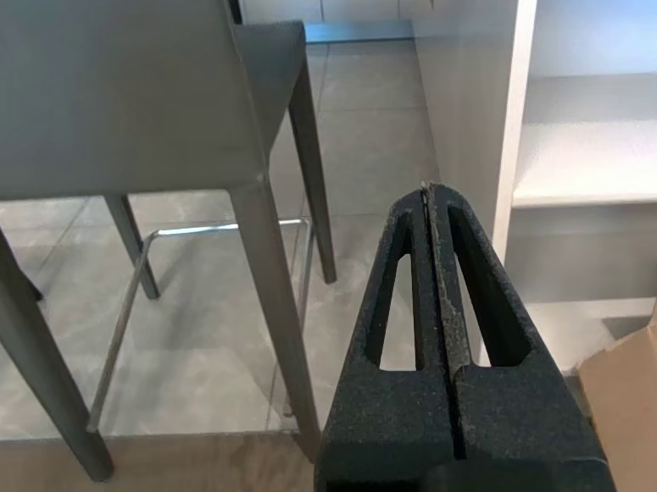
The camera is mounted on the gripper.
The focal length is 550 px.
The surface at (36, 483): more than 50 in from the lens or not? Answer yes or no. no
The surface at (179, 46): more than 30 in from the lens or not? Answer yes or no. no
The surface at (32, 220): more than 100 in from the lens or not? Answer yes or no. no
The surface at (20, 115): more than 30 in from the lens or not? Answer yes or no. no
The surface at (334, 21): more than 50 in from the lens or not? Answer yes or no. yes
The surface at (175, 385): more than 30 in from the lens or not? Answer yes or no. yes
